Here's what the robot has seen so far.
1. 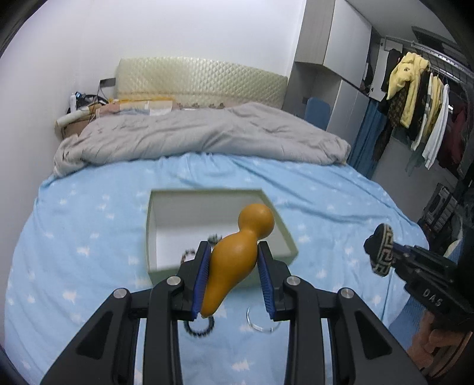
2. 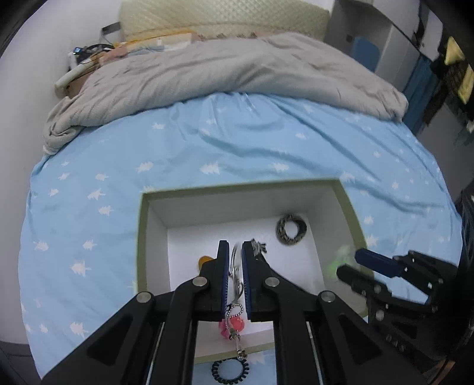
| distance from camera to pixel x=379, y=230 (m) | 0.30 |
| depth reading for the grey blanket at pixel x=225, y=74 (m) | 0.43 |
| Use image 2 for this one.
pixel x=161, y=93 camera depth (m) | 0.41 |
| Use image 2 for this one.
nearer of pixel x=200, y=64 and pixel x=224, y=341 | pixel x=224, y=341 |
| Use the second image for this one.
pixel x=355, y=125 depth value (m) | 0.48 |
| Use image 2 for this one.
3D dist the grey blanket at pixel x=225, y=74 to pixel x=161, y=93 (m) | 0.19 |
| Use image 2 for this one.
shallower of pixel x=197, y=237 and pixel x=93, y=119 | pixel x=197, y=237 |
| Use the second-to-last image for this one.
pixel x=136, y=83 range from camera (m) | 1.24 |
